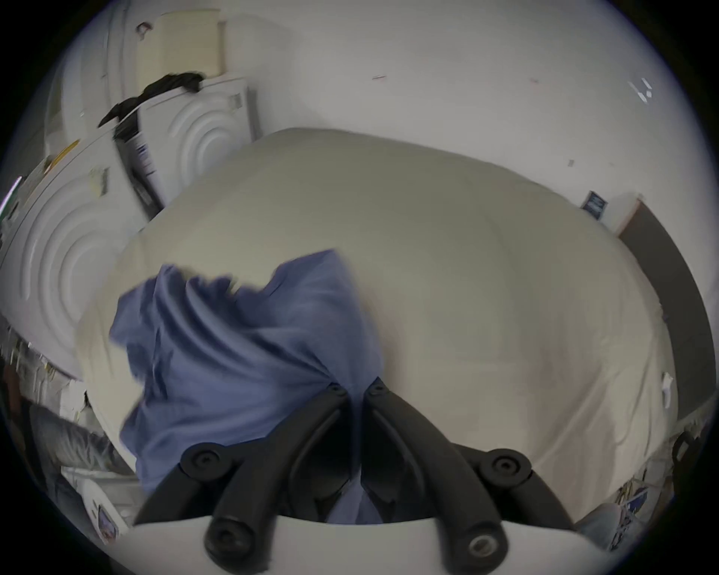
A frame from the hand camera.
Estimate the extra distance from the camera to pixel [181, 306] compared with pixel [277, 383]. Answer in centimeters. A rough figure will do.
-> 4 cm
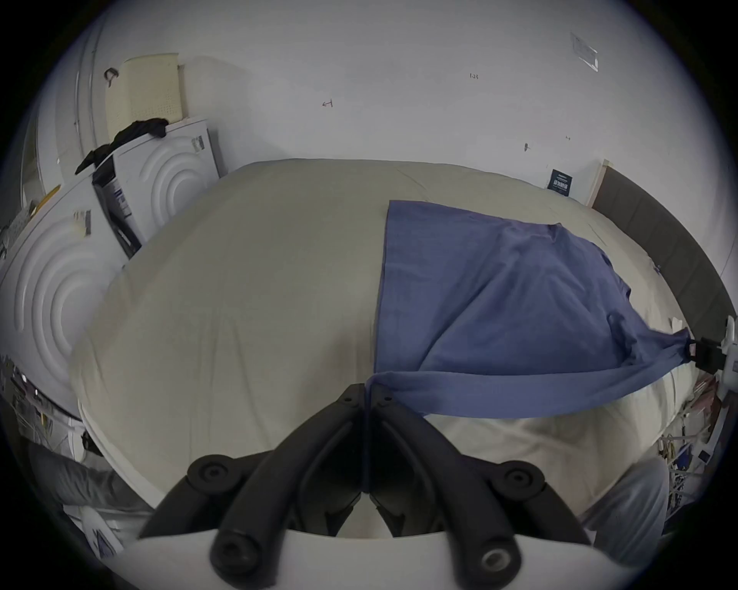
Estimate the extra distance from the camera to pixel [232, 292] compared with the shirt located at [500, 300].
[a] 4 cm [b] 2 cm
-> a
